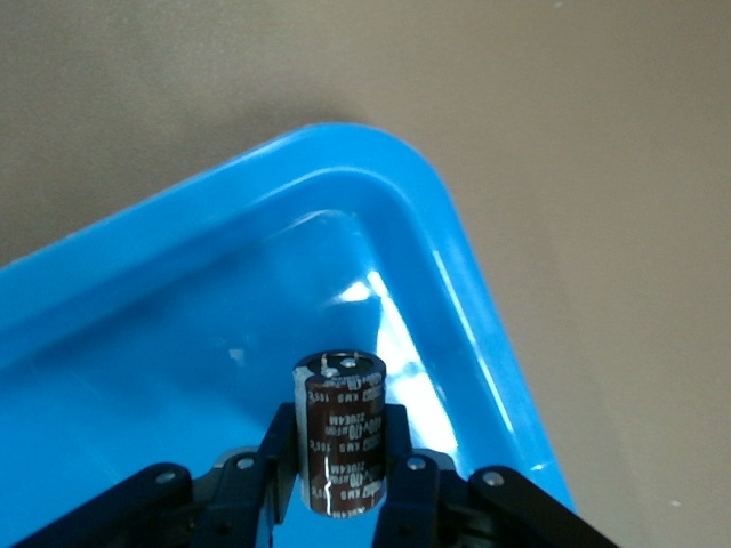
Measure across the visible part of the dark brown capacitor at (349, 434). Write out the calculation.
Real span ≈ 2.7 cm
Opposite edges: (297, 434), (384, 434)
Span in the image = 384 - 297 = 87 px
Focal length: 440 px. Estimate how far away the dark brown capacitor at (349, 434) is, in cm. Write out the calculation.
Distance = focal length * real span / span in the image = 440 * 2.7 / 87 = 13.7 cm
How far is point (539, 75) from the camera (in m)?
0.162
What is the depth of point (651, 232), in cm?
18.5
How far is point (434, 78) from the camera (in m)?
0.155
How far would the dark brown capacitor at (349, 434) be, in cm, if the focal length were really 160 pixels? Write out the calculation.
Distance = focal length * real span / span in the image = 160 * 2.7 / 87 = 5.0 cm
